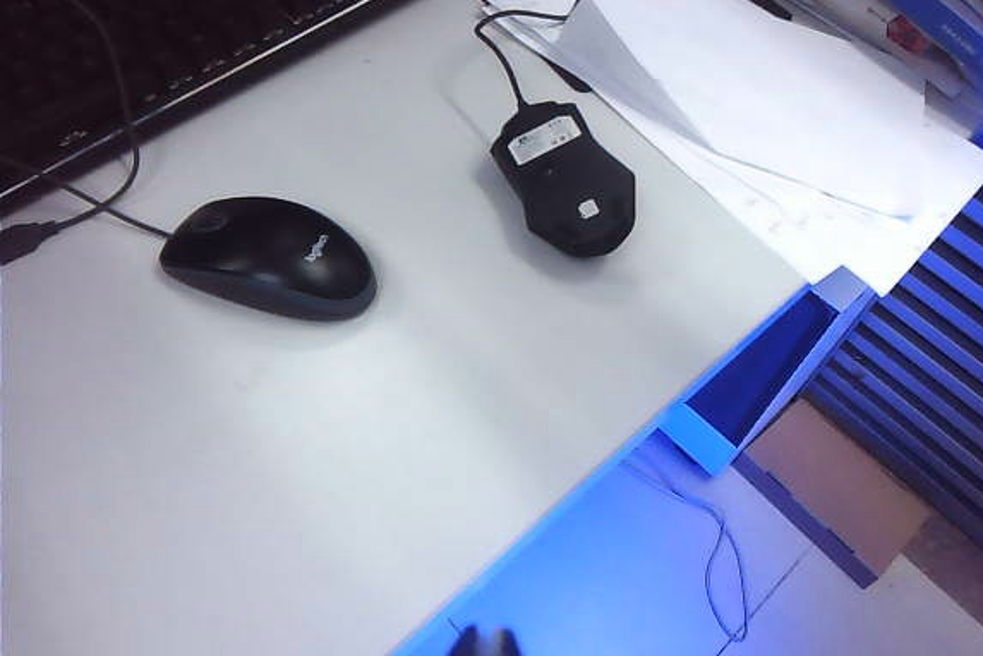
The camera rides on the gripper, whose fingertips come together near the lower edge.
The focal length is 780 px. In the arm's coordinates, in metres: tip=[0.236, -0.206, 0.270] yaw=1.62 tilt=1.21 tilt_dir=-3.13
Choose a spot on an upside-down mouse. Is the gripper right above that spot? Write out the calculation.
Upside-down mouse: pixel (565, 176)
Going straight down, the gripper lands: below the picture
Error right in the picture: about 0.029 m
Error up in the picture: about 0.339 m
Picture right, in the arm's axes = (cos(yaw), sin(yaw)) = (cos(1.62), sin(1.62)) = (-0.049, 0.999)
Picture up, in the arm's axes = (-sin(yaw), cos(yaw)) = (-0.999, -0.049)
Move = error right * picture right + error up * picture up = 0.029 * (-0.049, 0.999) + 0.339 * (-0.999, -0.049) = (-0.340, 0.012) m
Target = tip + move = (0.236, -0.206) + (-0.340, 0.012) = (-0.104, -0.194) m
Length of the move = sqrt((-0.340)^2 + 0.012^2) = 0.340 m
Lined up (within 0.02 m)? 0.340 >= 0.02, so no
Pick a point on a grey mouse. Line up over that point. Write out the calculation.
Grey mouse: pixel (268, 256)
Going straight down, the gripper lands: below the picture
Error right in the picture: about -0.122 m
Error up in the picture: about 0.250 m
Picture right, in the arm's axes = (cos(yaw), sin(yaw)) = (cos(1.62), sin(1.62)) = (-0.049, 0.999)
Picture up, in the arm's axes = (-sin(yaw), cos(yaw)) = (-0.999, -0.049)
Move = error right * picture right + error up * picture up = -0.122 * (-0.049, 0.999) + 0.250 * (-0.999, -0.049) = (-0.244, -0.134) m
Target = tip + move = (0.236, -0.206) + (-0.244, -0.134) = (-0.008, -0.340) m
Length of the move = sqrt((-0.244)^2 + (-0.134)^2) = 0.278 m
Lined up already (within 0.02 m)? 0.278 >= 0.02, so no
